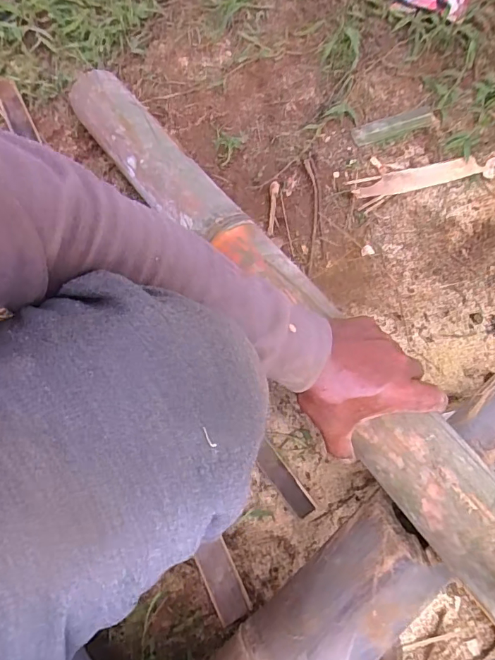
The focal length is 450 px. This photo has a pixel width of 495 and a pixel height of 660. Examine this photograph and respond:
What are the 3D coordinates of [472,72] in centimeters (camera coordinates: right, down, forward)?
(39.5, -45.2, 78.4)

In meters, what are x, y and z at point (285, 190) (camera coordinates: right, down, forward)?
(0.060, -0.216, 0.694)

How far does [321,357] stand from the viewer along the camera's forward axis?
360mm

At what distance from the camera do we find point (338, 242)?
669mm

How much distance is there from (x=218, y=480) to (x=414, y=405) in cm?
24.2

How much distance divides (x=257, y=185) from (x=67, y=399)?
58.0 cm

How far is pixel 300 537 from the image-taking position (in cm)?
52.9

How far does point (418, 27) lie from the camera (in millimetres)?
817

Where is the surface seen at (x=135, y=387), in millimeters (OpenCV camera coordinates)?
(-45, 23, 178)

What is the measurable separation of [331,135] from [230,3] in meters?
0.355

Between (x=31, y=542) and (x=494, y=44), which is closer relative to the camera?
(x=31, y=542)

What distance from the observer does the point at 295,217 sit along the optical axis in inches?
26.85

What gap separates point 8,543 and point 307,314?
0.836 ft

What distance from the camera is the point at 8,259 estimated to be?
21.9 centimetres

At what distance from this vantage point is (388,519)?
1.362ft

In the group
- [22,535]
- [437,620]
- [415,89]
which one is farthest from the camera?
[415,89]

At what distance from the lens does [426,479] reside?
0.362 meters

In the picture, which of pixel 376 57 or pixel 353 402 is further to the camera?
pixel 376 57

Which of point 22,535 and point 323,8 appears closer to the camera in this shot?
point 22,535

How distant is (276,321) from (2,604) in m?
0.230

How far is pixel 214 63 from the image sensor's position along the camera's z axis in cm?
77.9

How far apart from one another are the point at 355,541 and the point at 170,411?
314mm

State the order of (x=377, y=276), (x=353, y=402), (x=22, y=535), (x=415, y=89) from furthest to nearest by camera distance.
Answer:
(x=415, y=89) → (x=377, y=276) → (x=353, y=402) → (x=22, y=535)
